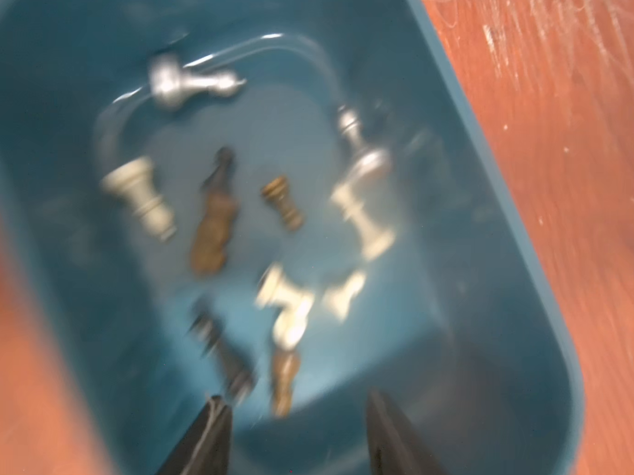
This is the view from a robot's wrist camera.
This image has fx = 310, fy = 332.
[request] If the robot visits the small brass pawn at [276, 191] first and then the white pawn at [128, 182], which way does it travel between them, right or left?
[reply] left
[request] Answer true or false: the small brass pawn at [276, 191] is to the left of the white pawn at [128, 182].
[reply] false
